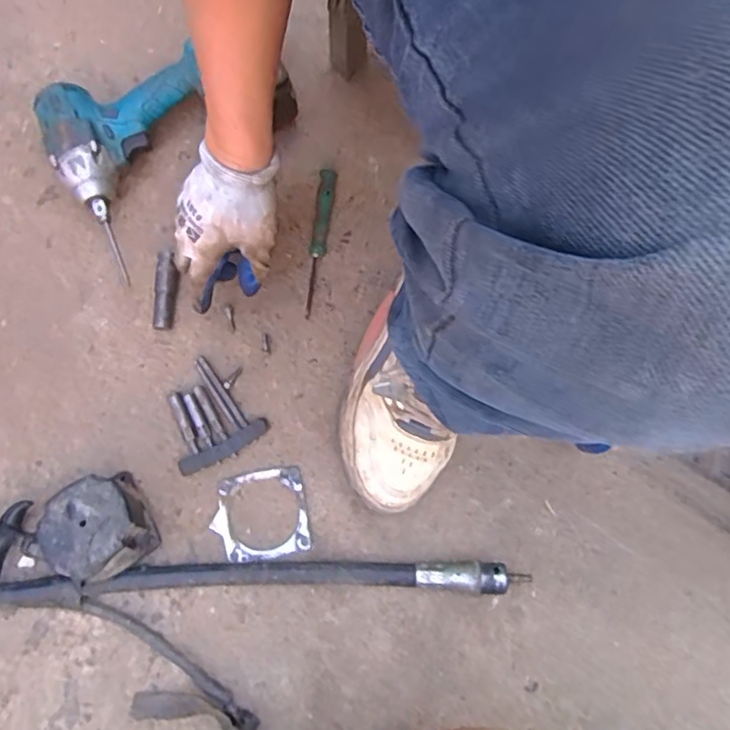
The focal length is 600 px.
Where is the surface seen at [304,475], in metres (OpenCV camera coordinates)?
(-0.059, 0.107, 0.590)

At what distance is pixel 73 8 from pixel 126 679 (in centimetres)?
70.2

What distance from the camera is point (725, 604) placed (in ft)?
1.907

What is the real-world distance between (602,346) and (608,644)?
53.9 cm

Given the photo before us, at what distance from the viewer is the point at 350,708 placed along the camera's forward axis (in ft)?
1.823

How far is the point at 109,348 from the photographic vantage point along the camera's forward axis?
0.600 m

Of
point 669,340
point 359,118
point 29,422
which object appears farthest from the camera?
point 359,118

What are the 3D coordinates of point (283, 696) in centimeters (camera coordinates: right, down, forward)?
(-7.4, 30.3, 55.8)

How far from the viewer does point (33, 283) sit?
608 millimetres

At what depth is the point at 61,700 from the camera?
1.815 feet

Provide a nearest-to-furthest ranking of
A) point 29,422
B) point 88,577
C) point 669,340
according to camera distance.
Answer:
point 669,340, point 88,577, point 29,422

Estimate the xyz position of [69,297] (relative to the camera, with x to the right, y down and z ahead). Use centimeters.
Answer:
(-29.8, -6.9, 60.8)

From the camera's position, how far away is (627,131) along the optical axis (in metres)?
0.118

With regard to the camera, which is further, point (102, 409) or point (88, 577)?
point (102, 409)

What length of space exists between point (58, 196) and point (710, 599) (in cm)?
76.5

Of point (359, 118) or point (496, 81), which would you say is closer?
point (496, 81)

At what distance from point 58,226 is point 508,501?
535mm

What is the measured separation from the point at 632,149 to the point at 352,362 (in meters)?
0.500

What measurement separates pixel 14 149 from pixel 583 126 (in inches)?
26.52

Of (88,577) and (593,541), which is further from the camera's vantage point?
(593,541)

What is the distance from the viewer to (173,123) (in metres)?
0.635

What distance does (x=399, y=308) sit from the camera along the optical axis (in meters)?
0.428

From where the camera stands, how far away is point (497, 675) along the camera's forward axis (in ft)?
1.859
